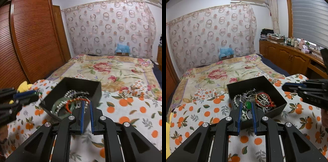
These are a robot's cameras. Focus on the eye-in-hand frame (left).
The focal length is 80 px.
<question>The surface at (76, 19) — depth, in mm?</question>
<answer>It's roughly 1563 mm from the lens.</answer>
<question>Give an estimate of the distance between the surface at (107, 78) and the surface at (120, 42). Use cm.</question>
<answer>Close to 137.4 cm.</answer>
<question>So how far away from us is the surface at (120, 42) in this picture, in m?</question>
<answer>The surface at (120, 42) sits about 1.523 m away.</answer>
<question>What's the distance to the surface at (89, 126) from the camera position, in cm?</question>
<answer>About 16.1 cm.</answer>
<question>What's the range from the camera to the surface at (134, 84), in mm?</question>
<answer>It's about 492 mm away.</answer>
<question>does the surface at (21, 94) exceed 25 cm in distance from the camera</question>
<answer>No.</answer>
